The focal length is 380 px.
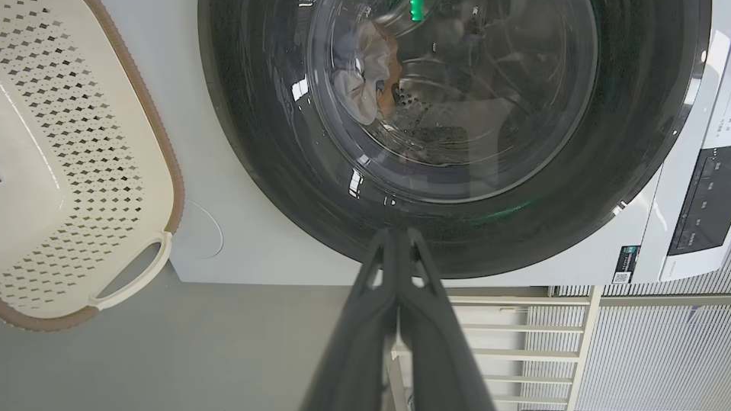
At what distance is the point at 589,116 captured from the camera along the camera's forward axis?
13.46 inches

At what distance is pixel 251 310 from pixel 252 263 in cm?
35.9

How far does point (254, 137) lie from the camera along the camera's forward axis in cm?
40.1

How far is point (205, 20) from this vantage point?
34.5 cm

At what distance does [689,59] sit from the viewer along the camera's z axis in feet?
0.901

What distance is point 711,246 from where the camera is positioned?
0.393m

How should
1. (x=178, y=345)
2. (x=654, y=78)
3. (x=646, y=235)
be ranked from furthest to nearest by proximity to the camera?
(x=178, y=345)
(x=646, y=235)
(x=654, y=78)

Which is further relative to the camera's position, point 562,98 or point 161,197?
point 161,197

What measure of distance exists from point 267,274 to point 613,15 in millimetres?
529

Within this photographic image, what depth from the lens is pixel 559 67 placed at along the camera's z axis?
34.9 cm

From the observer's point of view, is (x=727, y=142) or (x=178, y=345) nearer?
(x=727, y=142)

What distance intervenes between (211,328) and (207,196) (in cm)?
34.0

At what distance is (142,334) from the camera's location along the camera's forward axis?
58.2cm

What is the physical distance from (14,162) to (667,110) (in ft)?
2.147

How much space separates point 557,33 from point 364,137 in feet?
0.779

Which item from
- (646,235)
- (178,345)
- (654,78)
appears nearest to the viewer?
(654,78)

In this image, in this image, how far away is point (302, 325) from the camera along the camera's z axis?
3.682 ft

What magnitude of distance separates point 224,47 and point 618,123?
385 mm

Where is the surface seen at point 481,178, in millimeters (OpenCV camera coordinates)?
(136, -31, 427)

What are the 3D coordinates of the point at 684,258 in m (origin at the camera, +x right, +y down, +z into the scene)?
(0.382, 0.066, 0.407)

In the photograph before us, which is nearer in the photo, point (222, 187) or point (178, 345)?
point (222, 187)

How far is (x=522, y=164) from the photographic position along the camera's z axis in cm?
39.8

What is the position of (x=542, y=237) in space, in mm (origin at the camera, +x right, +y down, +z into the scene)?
(194, 36, 395)
